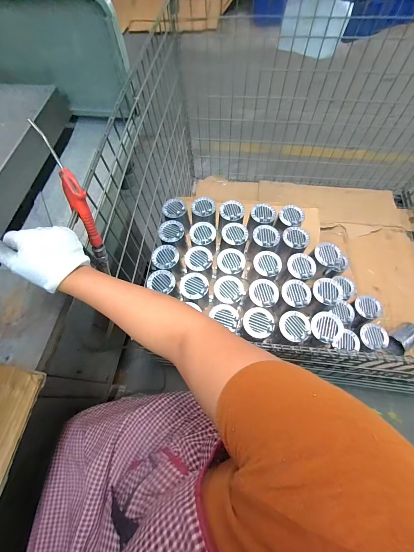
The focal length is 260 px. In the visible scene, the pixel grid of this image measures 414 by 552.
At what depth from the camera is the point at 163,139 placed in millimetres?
877

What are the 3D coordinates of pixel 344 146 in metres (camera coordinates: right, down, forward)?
(0.642, -0.605, 1.206)

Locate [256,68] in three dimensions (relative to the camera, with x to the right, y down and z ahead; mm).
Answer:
(184, -771, 959)

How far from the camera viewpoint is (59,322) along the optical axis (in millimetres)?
463

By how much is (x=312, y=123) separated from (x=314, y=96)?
0.12m

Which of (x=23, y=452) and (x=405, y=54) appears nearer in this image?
(x=23, y=452)

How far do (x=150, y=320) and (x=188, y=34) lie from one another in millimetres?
1041

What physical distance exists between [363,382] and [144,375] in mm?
913

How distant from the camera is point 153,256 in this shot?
32.82 inches

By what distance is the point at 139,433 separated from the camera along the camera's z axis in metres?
0.47

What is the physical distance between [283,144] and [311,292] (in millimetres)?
831

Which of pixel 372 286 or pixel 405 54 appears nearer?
pixel 405 54

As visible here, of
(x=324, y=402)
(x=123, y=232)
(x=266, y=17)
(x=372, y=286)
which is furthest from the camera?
(x=372, y=286)

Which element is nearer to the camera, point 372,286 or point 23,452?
point 23,452

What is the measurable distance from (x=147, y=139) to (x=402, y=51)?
0.91 metres

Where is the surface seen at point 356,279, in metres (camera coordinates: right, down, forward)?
(0.687, 0.016, 1.185)

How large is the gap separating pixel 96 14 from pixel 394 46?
939mm

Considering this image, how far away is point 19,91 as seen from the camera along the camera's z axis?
26.46 inches

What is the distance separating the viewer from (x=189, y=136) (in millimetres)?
1228

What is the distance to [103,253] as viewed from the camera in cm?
50.2

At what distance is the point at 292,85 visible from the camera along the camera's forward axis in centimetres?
99.9

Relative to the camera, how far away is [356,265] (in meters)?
1.22

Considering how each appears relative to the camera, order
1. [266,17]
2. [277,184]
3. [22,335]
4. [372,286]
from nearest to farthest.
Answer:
[22,335] → [266,17] → [372,286] → [277,184]
